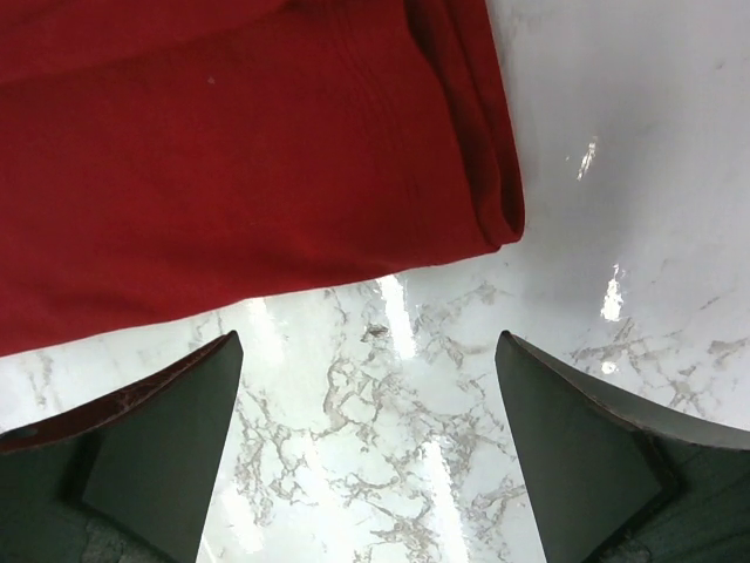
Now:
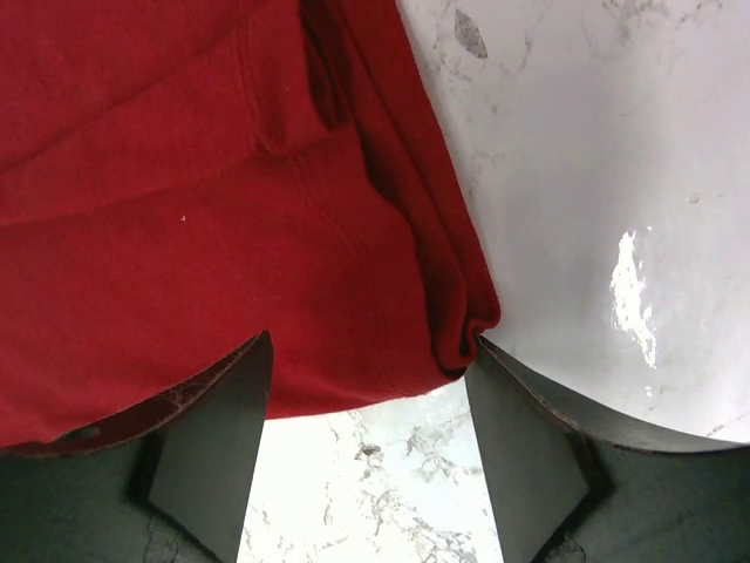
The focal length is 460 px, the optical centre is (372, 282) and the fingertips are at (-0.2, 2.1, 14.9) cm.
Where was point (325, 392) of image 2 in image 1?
[344, 262]
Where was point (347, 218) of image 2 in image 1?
[382, 78]
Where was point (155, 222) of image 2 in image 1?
[177, 79]
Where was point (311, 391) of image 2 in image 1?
[328, 262]
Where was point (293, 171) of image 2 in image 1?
[329, 23]
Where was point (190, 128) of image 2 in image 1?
out of view
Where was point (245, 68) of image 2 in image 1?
out of view
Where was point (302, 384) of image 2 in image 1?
[320, 255]
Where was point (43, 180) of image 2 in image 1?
[67, 28]
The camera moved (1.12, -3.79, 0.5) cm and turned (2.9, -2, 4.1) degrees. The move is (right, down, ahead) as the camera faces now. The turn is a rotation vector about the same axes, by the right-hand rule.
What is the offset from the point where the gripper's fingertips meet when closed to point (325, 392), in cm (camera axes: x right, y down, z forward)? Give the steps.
In image 1: (344, 262)
Lens distortion: small
Without the rotation = (344, 262) rotated by (-2.9, 2, -4.1) degrees = (360, 287)
Disparity in y = 287 - 392 = -105 px
Pixels from centre = 287 - 282 = 5 px
Depth = (focal length * move down - pixels from centre * move ahead) / disparity = (460 * (-3.79) - 5 * 0.5) / (-105) = (-1743.4 - 2.5) / (-105) = -1745.9 / (-105) = 16.6 cm
Right of the camera = (x - centre x) * depth / focal length = (325 - 372) * 16.6 / 460 = -1.7 cm
Down from the camera = (y - centre y) * depth / focal length = (392 - 282) * 16.6 / 460 = 4.0 cm
From the fingertips = (right, down, depth) - fingertips = (-1.7, 4.0, 16.6) - (-0.2, 2.1, 14.9) = (-1.5, 1.9, 1.7) cm
Between the fingers? no
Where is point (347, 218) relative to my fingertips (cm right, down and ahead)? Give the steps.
In image 1: (382, 78)
Lens distortion: small
Without the rotation = (382, 78) rotated by (-2.9, 2, -4.1) degrees = (384, 104)
Disparity in y = 104 - 218 = -114 px
Pixels from centre = 104 - 282 = -178 px
Depth = (focal length * move down - pixels from centre * move ahead) / disparity = (460 * (-3.79) - (-178) * 0.5) / (-114) = (-1743.4 - (-89)) / (-114) = -1654.4 / (-114) = 14.5 cm
Right of the camera = (x - centre x) * depth / focal length = (347 - 372) * 14.5 / 460 = -0.8 cm
Down from the camera = (y - centre y) * depth / focal length = (218 - 282) * 14.5 / 460 = -2.0 cm
From the fingertips = (right, down, depth) - fingertips = (-0.8, -2.0, 14.5) - (-0.2, 2.1, 14.9) = (-0.6, -4.1, -0.4) cm
Between the fingers? no
